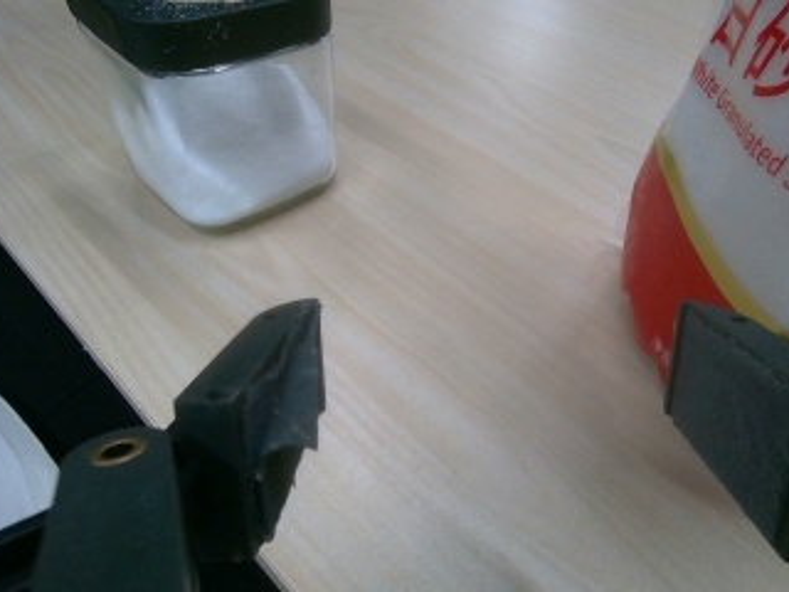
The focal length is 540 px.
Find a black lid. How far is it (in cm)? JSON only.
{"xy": [168, 35], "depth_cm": 15.3}
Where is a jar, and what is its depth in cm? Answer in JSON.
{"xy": [223, 97], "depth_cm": 17.6}
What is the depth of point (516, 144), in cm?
28.1
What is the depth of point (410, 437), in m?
0.163
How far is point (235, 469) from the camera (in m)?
0.066
